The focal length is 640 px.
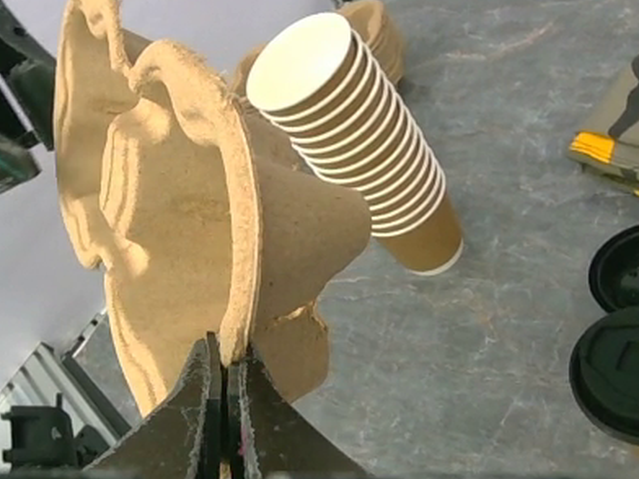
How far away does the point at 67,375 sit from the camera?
2.707 feet

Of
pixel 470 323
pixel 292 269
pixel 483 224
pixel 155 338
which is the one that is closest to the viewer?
pixel 292 269

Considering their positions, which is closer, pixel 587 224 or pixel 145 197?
pixel 145 197

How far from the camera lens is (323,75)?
0.442m

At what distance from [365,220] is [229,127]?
0.197 ft

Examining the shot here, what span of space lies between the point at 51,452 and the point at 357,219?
525mm

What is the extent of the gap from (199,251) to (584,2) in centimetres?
68.4

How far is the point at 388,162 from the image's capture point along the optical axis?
503mm

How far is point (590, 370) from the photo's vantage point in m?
0.406

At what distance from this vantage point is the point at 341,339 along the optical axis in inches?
25.31

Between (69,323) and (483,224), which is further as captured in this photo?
(69,323)

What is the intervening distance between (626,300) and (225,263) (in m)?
0.415

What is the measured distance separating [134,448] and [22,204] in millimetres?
833

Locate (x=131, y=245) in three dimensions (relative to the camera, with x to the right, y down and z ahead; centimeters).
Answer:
(-6.5, 0.2, 21.4)

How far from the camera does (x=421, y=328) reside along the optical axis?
60.6cm

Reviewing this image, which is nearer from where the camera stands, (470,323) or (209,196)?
(209,196)

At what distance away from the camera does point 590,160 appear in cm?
58.1

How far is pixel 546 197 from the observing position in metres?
0.623

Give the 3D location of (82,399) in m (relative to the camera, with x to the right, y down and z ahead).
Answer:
(-0.305, 0.207, 0.783)

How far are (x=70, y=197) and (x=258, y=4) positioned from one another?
779 millimetres

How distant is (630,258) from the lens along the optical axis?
0.536m

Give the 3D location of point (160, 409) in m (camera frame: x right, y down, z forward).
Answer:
(-0.025, 0.027, 0.096)

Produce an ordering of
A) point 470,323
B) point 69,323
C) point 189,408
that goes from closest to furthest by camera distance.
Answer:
point 189,408, point 470,323, point 69,323
